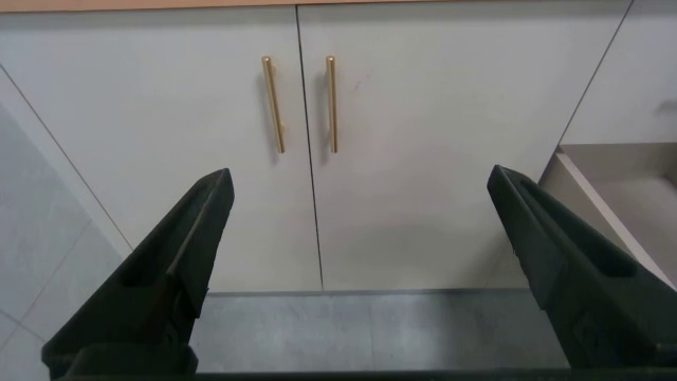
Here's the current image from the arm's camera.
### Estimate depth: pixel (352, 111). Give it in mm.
508

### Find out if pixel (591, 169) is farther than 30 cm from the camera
yes

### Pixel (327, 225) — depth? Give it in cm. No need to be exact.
68

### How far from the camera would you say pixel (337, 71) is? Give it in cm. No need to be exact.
47

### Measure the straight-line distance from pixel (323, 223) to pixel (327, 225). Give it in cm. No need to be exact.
1

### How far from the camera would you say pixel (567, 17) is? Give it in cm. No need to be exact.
42

